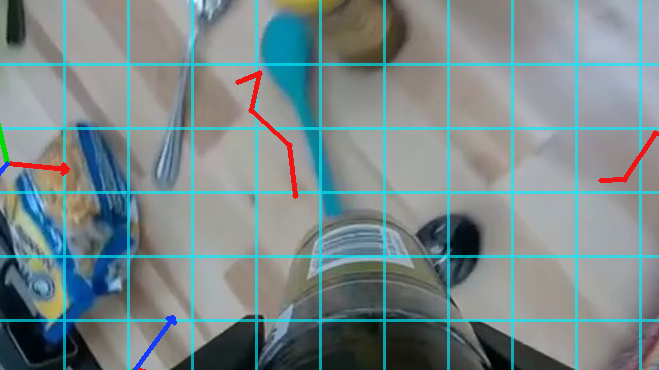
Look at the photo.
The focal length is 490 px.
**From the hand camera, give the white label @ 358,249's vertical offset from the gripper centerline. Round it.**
About 2 cm up.

